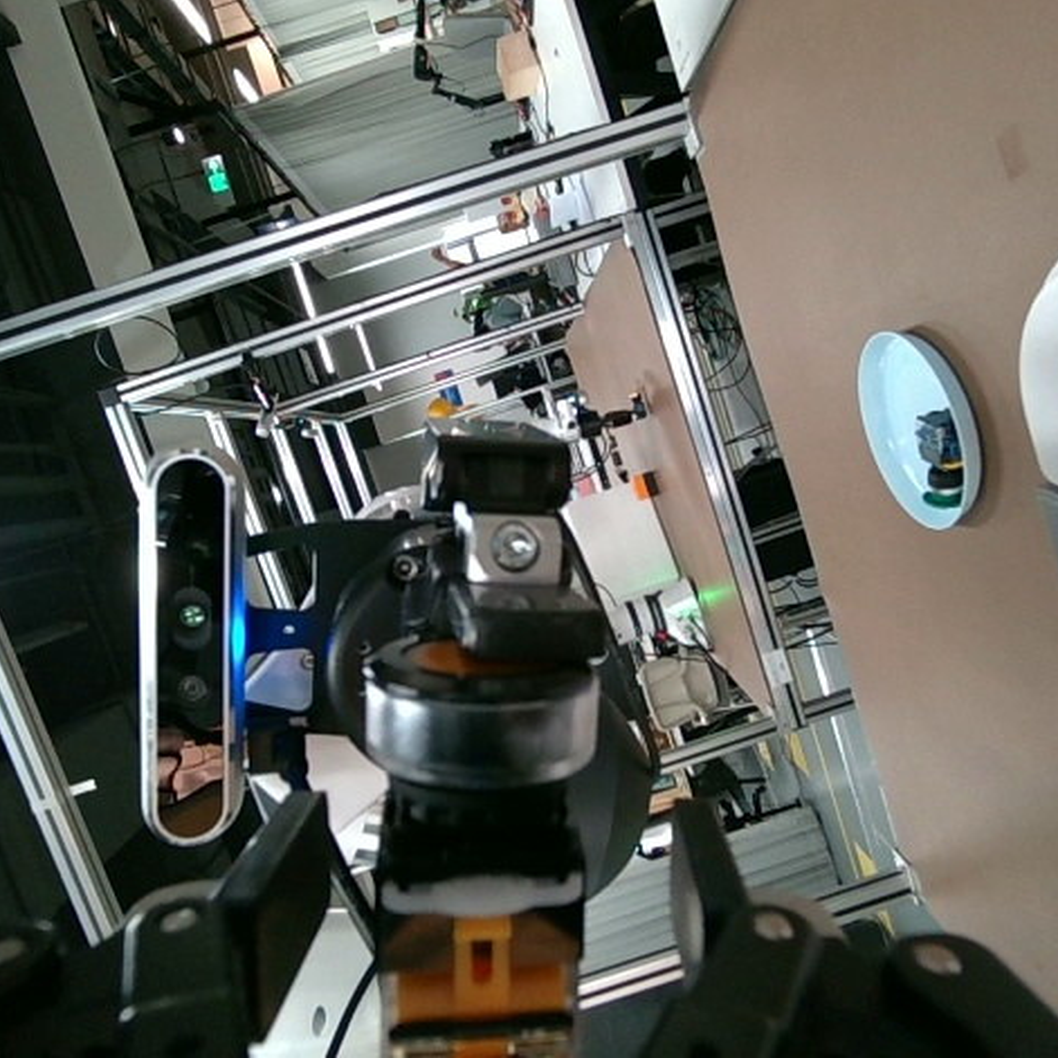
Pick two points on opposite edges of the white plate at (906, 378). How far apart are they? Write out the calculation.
Real size ~ 17.7 cm
Edge pixels: (897, 333), (946, 529)
Size in the image = sqrt((946 - 897)**2 + (529 - 333)**2) = 202 px
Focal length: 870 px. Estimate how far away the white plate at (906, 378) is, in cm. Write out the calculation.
Depth = focal length * real size / size in the image = 870 * 17.7 / 202 = 76.2 cm
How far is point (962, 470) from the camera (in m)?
0.715
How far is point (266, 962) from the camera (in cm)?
12.4
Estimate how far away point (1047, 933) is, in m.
0.873
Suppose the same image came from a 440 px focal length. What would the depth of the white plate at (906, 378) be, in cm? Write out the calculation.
Depth = focal length * real size / size in the image = 440 * 17.7 / 202 = 38.6 cm
